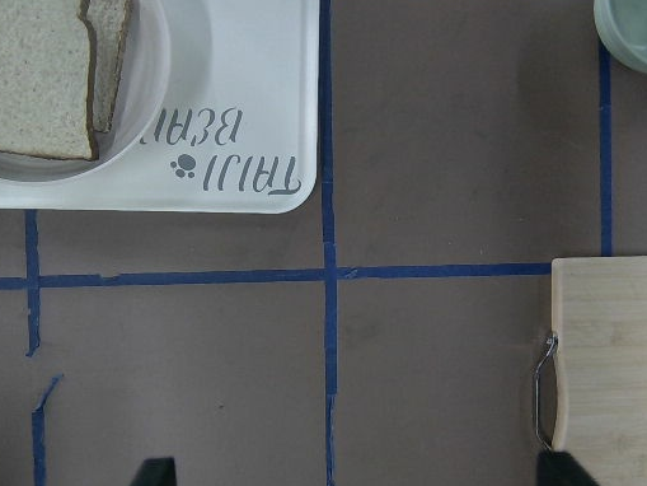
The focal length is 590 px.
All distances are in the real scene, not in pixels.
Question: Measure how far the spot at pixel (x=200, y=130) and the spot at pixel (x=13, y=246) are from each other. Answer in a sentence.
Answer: From the spot at pixel (x=200, y=130) to the spot at pixel (x=13, y=246) it is 181 mm.

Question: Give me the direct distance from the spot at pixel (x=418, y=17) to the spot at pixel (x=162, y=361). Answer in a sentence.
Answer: The distance separating the spot at pixel (x=418, y=17) and the spot at pixel (x=162, y=361) is roughly 358 mm.

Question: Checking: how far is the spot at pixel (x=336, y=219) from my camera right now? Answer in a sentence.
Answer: The camera is separated from the spot at pixel (x=336, y=219) by 494 mm.

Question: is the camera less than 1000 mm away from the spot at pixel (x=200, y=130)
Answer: yes

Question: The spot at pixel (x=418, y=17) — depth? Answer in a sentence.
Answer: The camera's distance to the spot at pixel (x=418, y=17) comes out to 494 mm.

